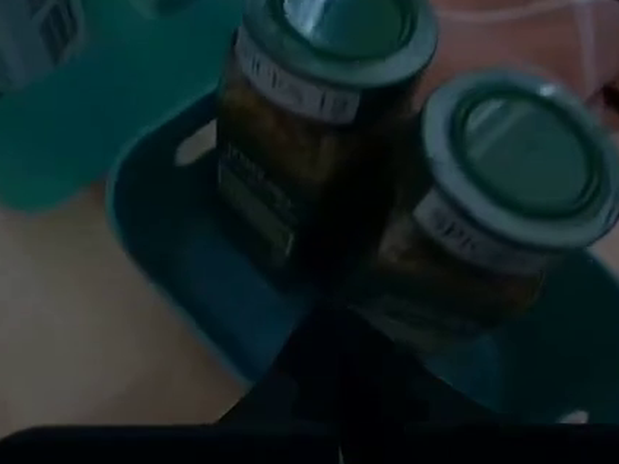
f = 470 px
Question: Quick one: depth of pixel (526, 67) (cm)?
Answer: 23.8 centimetres

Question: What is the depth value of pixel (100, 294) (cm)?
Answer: 17.8 centimetres

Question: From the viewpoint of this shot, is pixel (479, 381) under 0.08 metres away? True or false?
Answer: false

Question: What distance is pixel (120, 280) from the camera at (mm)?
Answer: 182 millimetres

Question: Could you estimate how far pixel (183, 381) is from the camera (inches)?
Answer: 6.7 inches

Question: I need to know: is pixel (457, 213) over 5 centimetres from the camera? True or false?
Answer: true

